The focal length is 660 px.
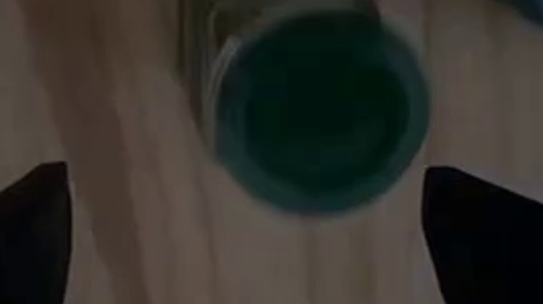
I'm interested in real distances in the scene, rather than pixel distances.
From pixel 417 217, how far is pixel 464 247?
0.18 m

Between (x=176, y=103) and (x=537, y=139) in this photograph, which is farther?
(x=537, y=139)

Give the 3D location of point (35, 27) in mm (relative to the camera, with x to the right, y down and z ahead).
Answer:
(-81, -43, 219)

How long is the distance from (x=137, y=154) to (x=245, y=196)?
1.79 inches

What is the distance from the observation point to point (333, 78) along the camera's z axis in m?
0.13

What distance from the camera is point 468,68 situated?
26.1cm

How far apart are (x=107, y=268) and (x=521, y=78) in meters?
0.18

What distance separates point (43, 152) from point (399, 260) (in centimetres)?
14.9

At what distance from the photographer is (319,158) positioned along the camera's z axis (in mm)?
135

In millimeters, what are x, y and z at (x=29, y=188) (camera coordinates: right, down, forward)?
(-35, 5, 93)

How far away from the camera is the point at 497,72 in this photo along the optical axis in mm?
264

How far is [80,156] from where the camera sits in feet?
0.79

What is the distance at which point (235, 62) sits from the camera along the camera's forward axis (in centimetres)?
12.6

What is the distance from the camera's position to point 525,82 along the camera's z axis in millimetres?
268

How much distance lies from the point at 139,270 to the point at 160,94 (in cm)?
7.2

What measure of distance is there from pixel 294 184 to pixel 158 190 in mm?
126

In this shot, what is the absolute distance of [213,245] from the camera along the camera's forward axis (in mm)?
265

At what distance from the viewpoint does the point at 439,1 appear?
0.25 m

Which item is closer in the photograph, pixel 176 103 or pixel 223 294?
pixel 176 103

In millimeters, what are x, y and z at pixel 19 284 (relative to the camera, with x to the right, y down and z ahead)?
(-31, 16, 81)
